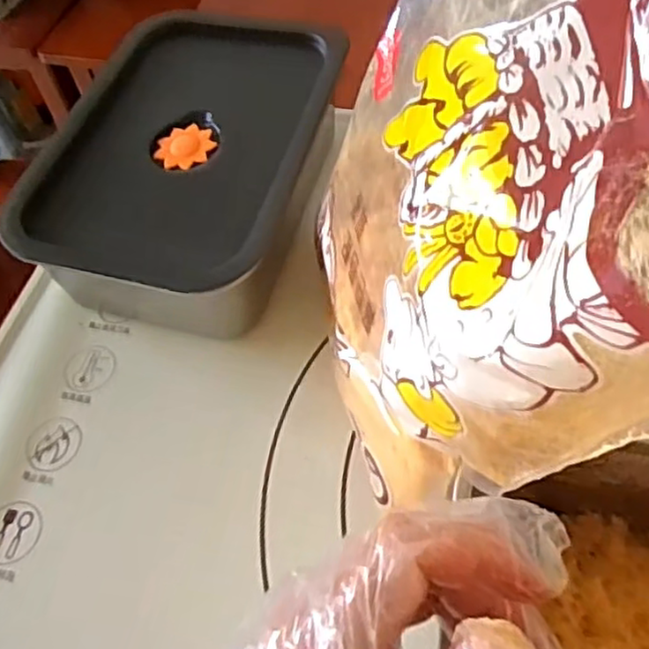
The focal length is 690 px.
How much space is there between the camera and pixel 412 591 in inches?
7.11

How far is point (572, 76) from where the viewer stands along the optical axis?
182 mm

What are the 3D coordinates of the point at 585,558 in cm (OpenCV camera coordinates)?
(11.1, 9.5, 30.9)

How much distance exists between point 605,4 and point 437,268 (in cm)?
8.6

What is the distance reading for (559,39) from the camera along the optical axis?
0.603ft

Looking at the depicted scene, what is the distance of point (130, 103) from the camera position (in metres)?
0.432

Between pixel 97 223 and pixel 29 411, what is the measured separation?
11.2cm

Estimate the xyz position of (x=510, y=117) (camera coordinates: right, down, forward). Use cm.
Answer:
(5.4, -6.1, 19.2)

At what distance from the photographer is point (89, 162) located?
1.335 ft

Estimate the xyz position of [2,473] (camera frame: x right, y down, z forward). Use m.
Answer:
(-0.171, 0.075, 0.382)

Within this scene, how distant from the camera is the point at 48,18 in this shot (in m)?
1.233

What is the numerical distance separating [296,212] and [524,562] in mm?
279

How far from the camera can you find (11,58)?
1.215 metres

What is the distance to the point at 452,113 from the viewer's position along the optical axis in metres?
0.212

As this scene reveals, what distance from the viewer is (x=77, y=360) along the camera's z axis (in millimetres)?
417

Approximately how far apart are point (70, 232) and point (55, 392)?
0.309ft
